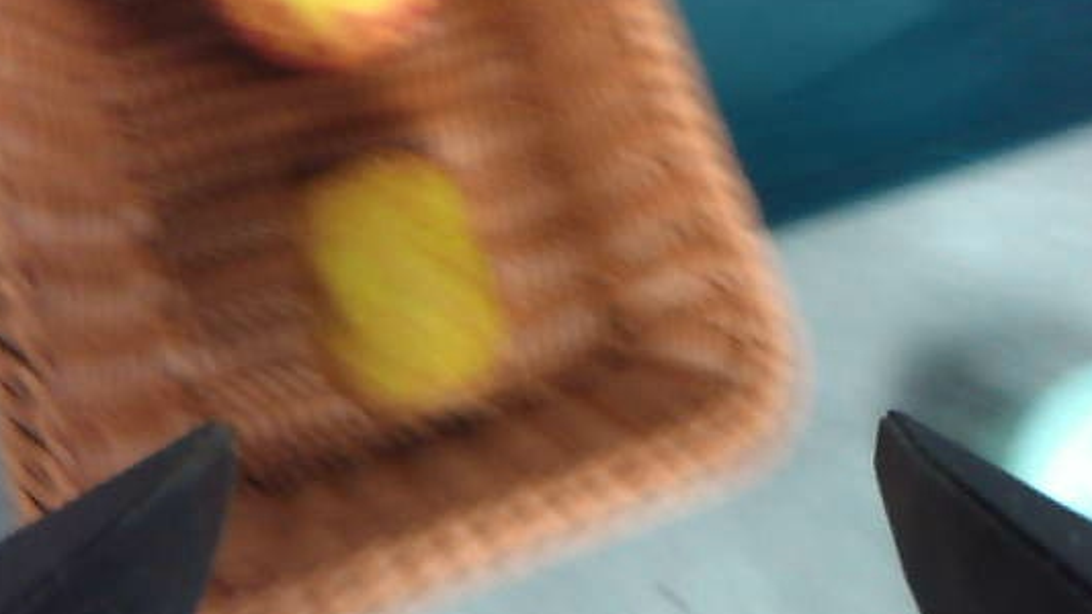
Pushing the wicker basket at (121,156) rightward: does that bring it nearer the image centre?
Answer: Yes.
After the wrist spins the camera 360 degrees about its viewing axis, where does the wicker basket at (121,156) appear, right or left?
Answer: Left.
